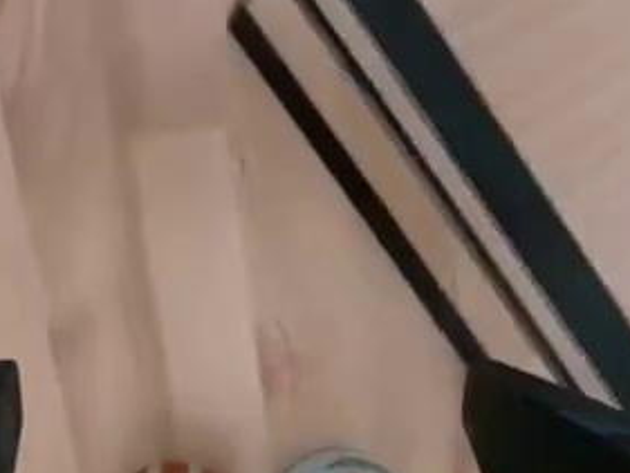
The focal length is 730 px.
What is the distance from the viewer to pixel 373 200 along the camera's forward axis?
1.073 feet

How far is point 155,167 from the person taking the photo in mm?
308

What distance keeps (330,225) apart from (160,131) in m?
0.09

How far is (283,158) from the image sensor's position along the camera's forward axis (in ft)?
1.04

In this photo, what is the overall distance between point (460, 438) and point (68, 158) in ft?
0.73

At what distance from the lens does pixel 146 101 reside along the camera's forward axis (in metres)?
0.30

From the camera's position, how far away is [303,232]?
32.5cm

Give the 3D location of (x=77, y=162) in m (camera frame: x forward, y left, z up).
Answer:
(0.302, 0.103, 0.032)

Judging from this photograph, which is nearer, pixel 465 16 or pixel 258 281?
pixel 465 16

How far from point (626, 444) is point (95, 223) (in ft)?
0.86

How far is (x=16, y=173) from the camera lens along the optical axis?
0.979 ft

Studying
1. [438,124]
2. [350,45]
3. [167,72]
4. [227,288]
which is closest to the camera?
[438,124]

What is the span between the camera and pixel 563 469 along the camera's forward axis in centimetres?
9.2

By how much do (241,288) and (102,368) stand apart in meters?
0.07

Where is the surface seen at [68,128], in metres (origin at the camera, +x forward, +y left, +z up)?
(0.299, 0.105, 0.046)

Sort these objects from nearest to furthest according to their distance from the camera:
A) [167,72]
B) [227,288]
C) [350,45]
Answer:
[350,45], [167,72], [227,288]

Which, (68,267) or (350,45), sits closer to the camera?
(350,45)

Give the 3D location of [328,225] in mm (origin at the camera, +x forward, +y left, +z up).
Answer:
(326, -4, 5)

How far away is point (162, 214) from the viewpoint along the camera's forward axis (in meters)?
0.31

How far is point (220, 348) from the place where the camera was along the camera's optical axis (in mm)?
328

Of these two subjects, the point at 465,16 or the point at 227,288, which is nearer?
the point at 465,16

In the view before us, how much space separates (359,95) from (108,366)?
0.536 ft

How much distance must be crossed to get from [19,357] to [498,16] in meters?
0.25
